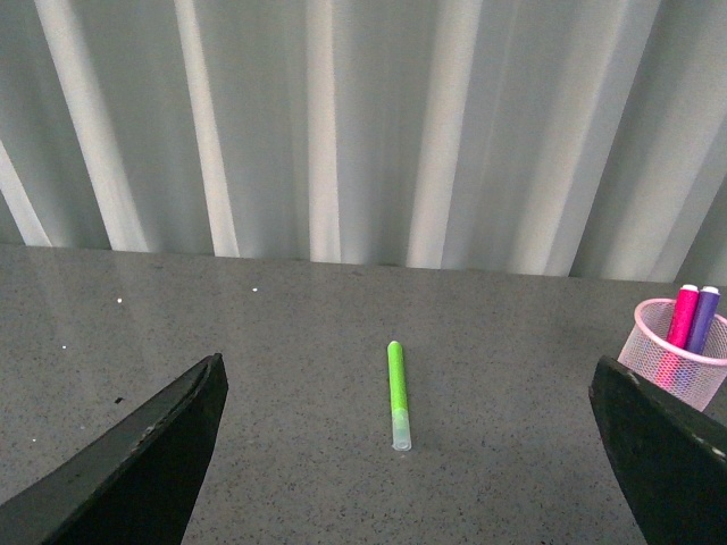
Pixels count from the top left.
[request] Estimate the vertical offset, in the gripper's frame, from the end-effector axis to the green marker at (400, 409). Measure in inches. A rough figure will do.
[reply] Down: 10 inches.
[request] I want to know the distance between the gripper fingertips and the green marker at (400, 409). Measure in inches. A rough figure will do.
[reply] About 13 inches.
